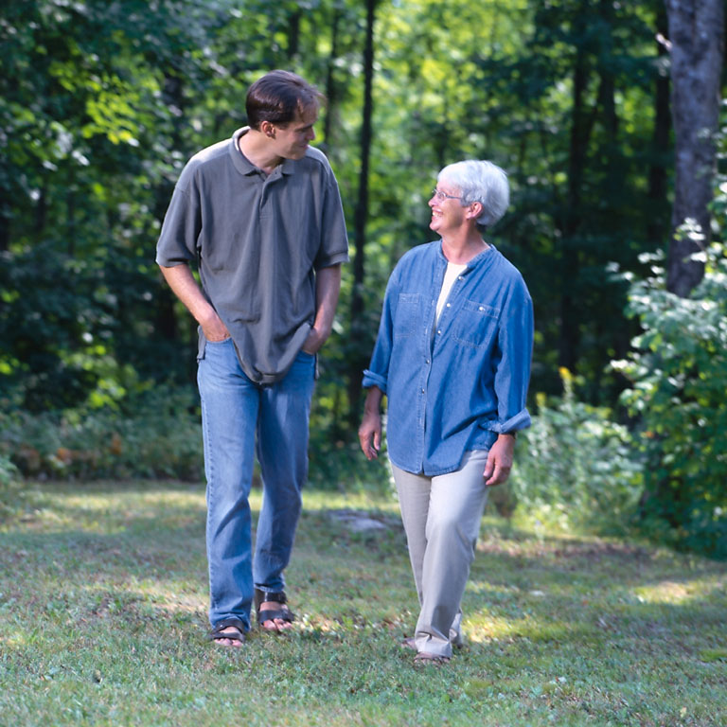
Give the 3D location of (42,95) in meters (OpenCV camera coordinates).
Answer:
(-3.72, -3.10, 12.02)

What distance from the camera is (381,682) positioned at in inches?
155

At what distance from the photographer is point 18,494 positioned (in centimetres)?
917

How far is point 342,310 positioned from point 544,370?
13.3 ft

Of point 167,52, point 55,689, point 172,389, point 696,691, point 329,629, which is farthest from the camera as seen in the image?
point 172,389

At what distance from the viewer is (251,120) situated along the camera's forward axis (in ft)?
14.3

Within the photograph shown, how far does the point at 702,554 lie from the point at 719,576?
115cm

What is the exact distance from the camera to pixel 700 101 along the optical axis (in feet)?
31.3

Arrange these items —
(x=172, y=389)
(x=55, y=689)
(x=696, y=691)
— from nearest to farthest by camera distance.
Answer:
(x=55, y=689), (x=696, y=691), (x=172, y=389)

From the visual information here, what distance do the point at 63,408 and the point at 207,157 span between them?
11.5m

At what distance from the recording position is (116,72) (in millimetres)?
12281

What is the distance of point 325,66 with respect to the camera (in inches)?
850

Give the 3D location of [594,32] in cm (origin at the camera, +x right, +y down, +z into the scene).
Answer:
(371, -531, 1667)

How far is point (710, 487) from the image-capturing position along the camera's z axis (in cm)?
886

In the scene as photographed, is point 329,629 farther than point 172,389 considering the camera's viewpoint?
No

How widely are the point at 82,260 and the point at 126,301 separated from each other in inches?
39.3

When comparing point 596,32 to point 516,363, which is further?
point 596,32

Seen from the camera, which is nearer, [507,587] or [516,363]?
[516,363]

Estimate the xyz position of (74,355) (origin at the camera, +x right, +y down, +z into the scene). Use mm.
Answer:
(-4601, -128, 16531)

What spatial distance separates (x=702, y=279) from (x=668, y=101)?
11618 millimetres

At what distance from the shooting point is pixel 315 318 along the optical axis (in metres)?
4.54

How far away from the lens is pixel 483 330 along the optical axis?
432cm

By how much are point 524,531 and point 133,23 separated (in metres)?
6.75
